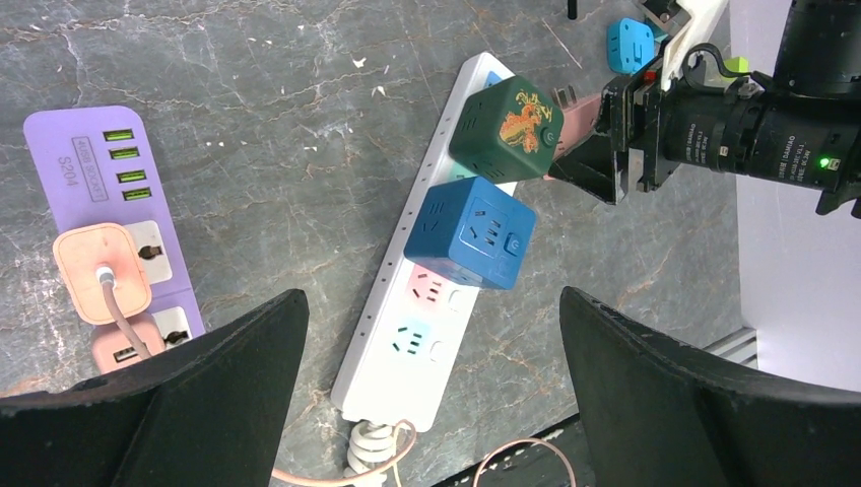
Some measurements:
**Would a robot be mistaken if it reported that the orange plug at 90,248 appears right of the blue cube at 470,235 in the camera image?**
yes

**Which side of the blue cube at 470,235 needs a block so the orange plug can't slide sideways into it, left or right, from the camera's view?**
left

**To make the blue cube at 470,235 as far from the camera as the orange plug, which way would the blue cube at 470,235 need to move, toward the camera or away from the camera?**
toward the camera

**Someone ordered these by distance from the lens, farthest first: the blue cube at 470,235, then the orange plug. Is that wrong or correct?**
correct

